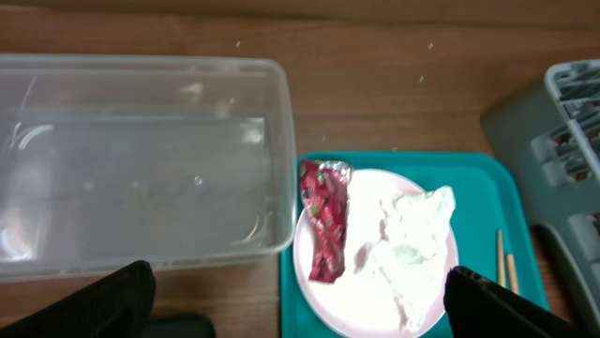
Operator: In this image, is the plate @ column 354, row 306 less than 0.11 meters from the tips of the fingers?
Robot: no
Operator: How far to the side of the end effector does the red wrapper @ column 325, row 175 lie in meters?
Robot: right: 0.026 meters
Operator: By how much should the gripper move forward to bring its tips level with the red wrapper @ column 325, row 175 in meters?
Robot: 0.208 meters
